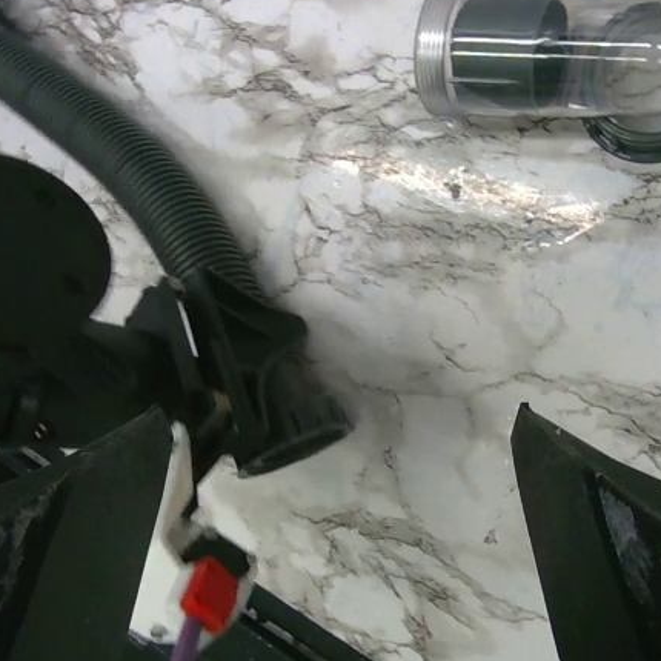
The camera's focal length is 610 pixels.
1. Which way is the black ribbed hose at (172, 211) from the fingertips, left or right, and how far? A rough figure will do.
left by 11 centimeters
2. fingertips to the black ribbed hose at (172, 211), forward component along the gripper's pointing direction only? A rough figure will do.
roughly 21 centimeters
